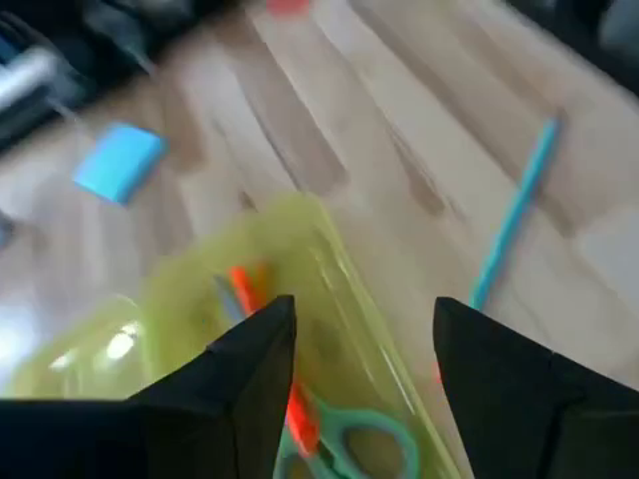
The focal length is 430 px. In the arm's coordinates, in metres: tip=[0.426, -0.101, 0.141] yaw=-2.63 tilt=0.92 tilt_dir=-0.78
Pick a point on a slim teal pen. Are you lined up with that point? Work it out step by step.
Slim teal pen: pixel (538, 161)
Going straight down, the gripper lands at: (450, 409)
Gap right in the picture ≈ 0.076 m
Gap up in the picture ≈ 0.147 m
Picture right, in the arm's axes = (cos(yaw), sin(yaw)) = (cos(-2.63), sin(-2.63)) = (-0.872, -0.490)
Picture up, in the arm's axes = (-sin(yaw), cos(yaw)) = (0.490, -0.872)
Move = gap right × picture right + gap up × picture up = 0.076 × (-0.872, -0.490) + 0.147 × (0.490, -0.872) = (0.006, -0.165) m
New position = tip + move = (0.426, -0.101) + (0.006, -0.165) = (0.432, -0.266) m
Distance to move = √(0.006² + (-0.165)²) = 0.165 m
Lined up (within 0.02 m)? 0.165 ≥ 0.02, so no
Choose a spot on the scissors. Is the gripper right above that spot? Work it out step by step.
Scissors: pixel (320, 425)
Going straight down, the gripper lands at: (450, 409)
Gap right in the picture ≈ -0.071 m
Gap up in the picture ≈ -0.005 m
Picture right, in the arm's axes = (cos(yaw), sin(yaw)) = (cos(-2.63), sin(-2.63)) = (-0.872, -0.490)
Picture up, in the arm's axes = (-sin(yaw), cos(yaw)) = (0.490, -0.872)
Move = gap right × picture right + gap up × picture up = -0.071 × (-0.872, -0.490) + (-0.005) × (0.490, -0.872) = (0.059, 0.039) m
New position = tip + move = (0.426, -0.101) + (0.059, 0.039) = (0.485, -0.062) m
Distance to move = √(0.059² + 0.039²) = 0.071 m
Lined up (within 0.02 m)? 0.071 ≥ 0.02, so no
